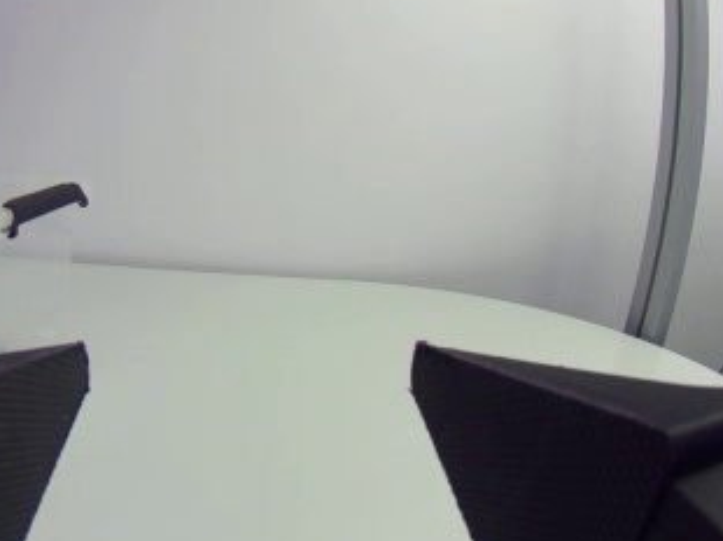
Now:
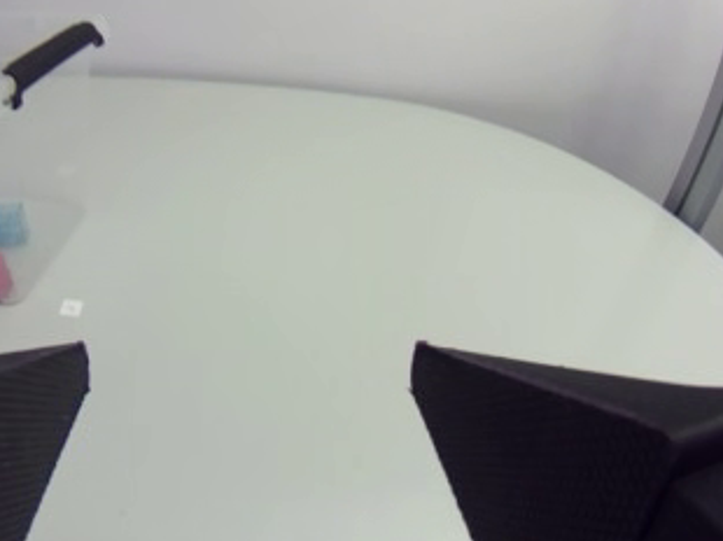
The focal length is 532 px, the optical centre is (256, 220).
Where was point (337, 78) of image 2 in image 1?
[299, 261]
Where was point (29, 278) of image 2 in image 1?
hidden
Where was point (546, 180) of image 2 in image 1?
[504, 326]
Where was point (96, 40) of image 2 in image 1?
[81, 201]
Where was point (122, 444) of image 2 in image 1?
out of view
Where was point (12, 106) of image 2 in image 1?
[9, 234]
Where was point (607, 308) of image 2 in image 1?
hidden
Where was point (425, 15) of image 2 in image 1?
[378, 194]
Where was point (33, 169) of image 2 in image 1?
[20, 306]
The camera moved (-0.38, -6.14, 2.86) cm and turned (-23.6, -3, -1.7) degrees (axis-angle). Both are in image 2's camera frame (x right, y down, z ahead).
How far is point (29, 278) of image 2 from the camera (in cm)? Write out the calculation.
Match in image 1: hidden, so can't triangulate
Depth by eye ≈ 38.3 cm
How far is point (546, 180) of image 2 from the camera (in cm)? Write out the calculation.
Match in image 1: (504, 326)
Lens distortion: too large to triangulate
Depth by eye ≈ 58.1 cm
